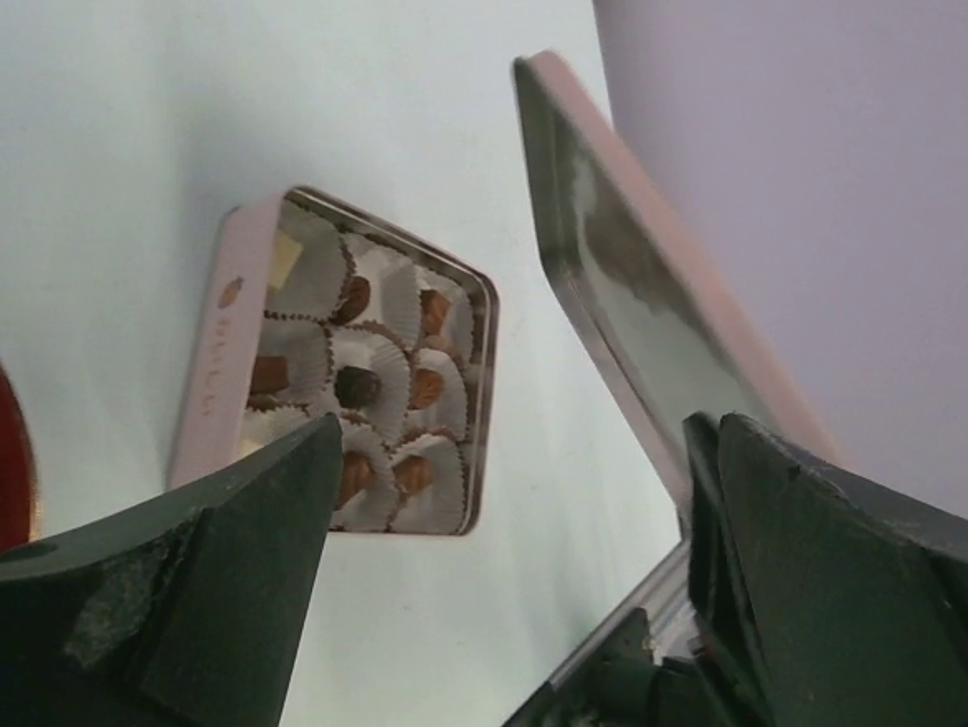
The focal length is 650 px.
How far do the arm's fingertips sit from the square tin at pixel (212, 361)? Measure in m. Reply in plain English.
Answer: Measured from the fingertips, the square tin at pixel (212, 361) is 0.244 m away.
